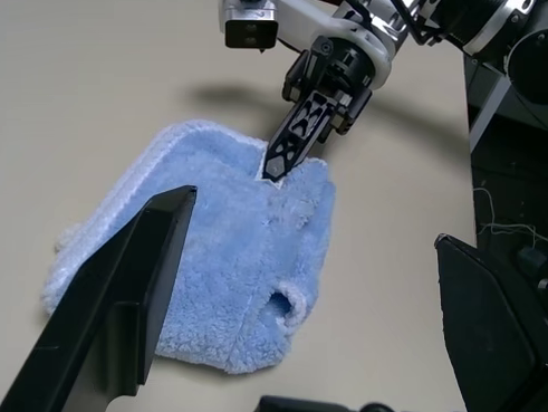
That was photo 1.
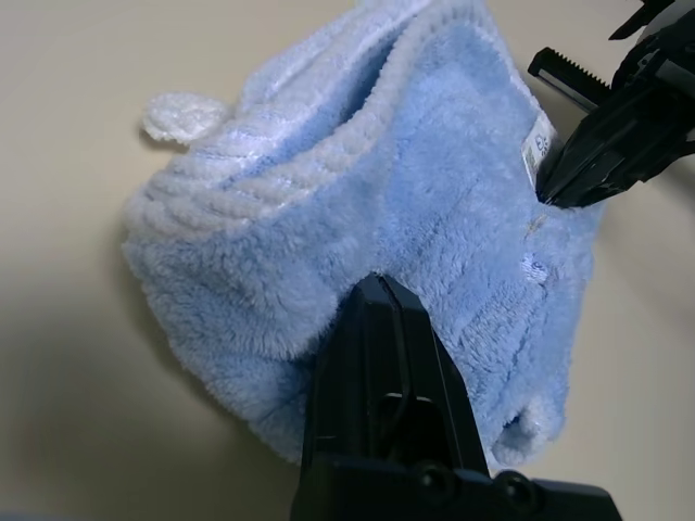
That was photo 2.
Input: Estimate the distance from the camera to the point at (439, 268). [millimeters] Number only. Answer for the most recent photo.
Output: 129
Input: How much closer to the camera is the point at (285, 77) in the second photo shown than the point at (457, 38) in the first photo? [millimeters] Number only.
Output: 215
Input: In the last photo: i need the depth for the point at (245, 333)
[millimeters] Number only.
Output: 101
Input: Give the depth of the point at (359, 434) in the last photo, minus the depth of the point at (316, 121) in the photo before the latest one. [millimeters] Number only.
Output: -233
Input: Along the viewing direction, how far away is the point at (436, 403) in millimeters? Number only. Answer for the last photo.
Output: 78
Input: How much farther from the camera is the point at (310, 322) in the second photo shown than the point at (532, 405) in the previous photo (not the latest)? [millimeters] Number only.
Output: 24
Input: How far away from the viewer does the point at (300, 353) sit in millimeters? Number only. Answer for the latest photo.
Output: 103
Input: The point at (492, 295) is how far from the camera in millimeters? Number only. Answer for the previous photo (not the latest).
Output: 94
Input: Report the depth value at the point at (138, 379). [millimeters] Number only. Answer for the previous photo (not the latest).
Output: 82
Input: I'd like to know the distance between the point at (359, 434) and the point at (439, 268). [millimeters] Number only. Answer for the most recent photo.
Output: 66
